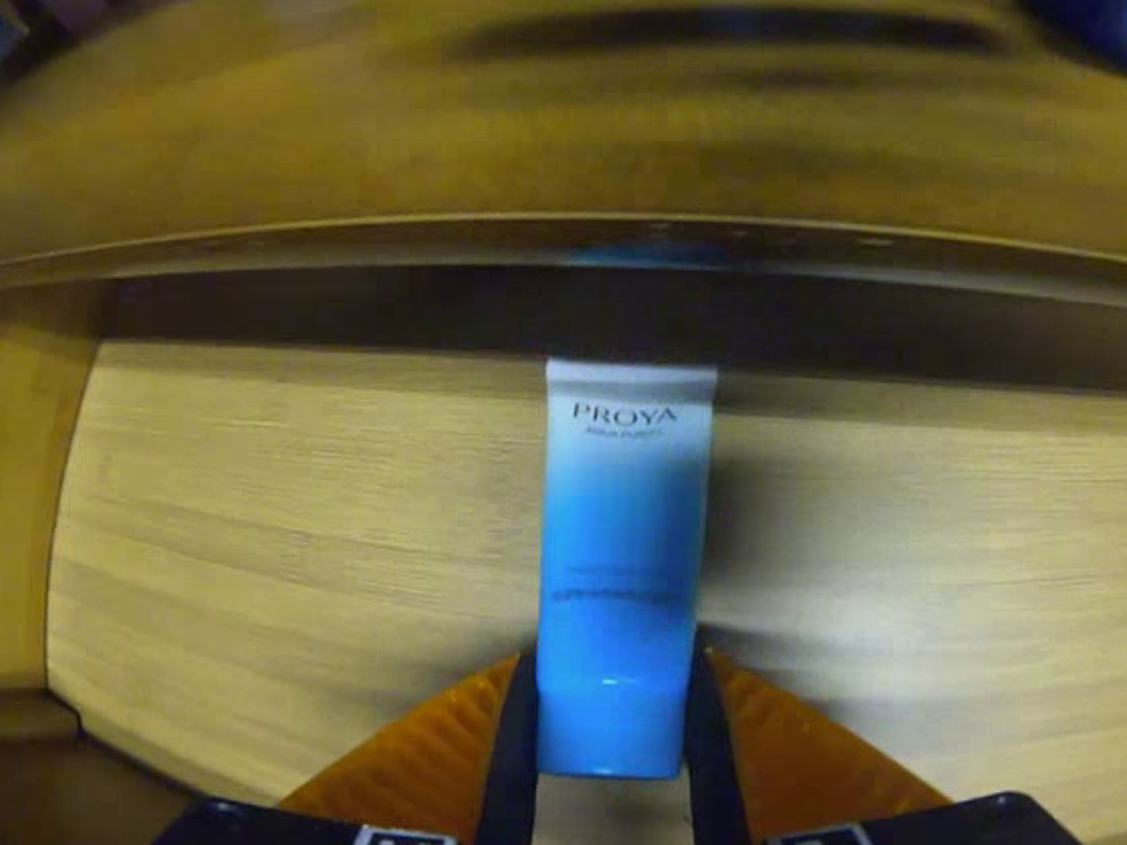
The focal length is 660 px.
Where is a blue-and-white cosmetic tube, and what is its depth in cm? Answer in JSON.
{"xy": [625, 501], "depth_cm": 12.9}
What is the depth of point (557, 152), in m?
0.078
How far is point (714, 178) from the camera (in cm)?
7.2
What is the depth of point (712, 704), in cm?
11.6
